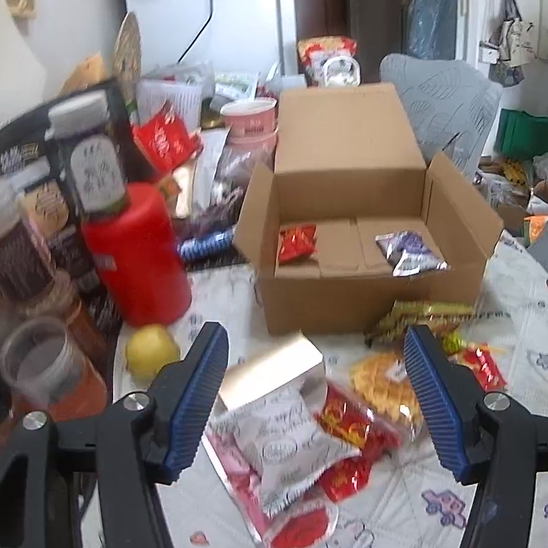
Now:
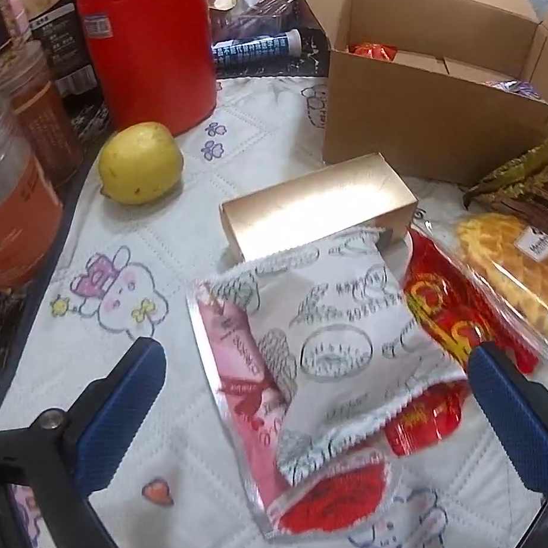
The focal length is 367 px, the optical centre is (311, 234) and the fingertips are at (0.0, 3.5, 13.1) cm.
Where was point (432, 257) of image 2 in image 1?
[335, 390]
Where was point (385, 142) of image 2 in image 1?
[305, 319]
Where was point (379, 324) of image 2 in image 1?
[299, 433]
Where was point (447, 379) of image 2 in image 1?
[349, 456]
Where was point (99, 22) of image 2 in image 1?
[106, 261]
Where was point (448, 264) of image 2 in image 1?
[342, 394]
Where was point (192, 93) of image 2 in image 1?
[174, 297]
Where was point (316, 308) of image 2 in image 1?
[266, 429]
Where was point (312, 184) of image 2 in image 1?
[259, 361]
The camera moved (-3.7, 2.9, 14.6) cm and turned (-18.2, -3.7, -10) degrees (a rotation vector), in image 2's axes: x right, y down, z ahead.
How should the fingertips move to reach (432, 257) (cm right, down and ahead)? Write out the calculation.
Match in image 1: (335, 390)
Lens distortion: small
Corrected for the turn = (335, 390) rotated by (18.2, 3.7, 10) degrees = (340, 269)
Parallax in x = 340 − 432 = -92 px
Pixels from centre = 340 − 311 = 29 px
Depth = (focal length × move right − pixels from centre × move ahead) ÷ parallax = (367 × (-3.7) − 29 × 14.6) ÷ (-92) = (-1357.9 − 423.4) ÷ (-92) = -1781.3 ÷ (-92) = 19.4 cm
Right of the camera ≈ 6.6 cm
Down from the camera ≈ 1.3 cm
Offset = (right, down, depth) − fingertips = (6.6, 1.3, 19.4) − (0.0, 3.5, 13.1) = (6.6, -2.2, 6.3) cm
Would the fingertips close on that exact spot? no
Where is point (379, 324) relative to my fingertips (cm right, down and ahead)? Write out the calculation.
Match in image 1: (299, 433)
Lens distortion: too large to triangulate
Estimated depth ≈ 13.6 cm
Right of the camera ≈ 2.6 cm
Down from the camera ≈ 3.5 cm
Offset = (right, down, depth) − fingertips = (2.6, 3.5, 13.6) − (0.0, 3.5, 13.1) = (2.6, 0.0, 0.5) cm
Would the fingertips close on that exact spot? maybe
